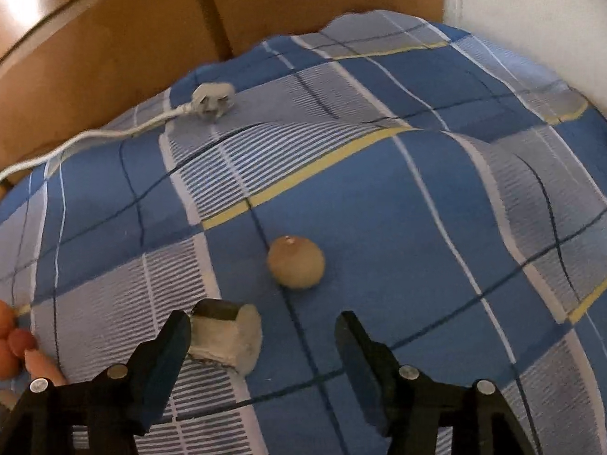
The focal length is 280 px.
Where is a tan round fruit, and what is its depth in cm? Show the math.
Location: (295, 257)
Edge pixels: (267, 262), (324, 262)
Span in pixels = 324 − 267 = 57 px
Real span ≈ 2.8 cm
Distance = focal length × real span ÷ span in pixels = 280 × 2.8 ÷ 57 = 13.8 cm
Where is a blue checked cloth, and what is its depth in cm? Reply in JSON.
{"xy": [464, 193], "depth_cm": 13.0}
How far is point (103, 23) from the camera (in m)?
0.21
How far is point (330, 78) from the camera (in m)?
0.23
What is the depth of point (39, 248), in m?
0.22
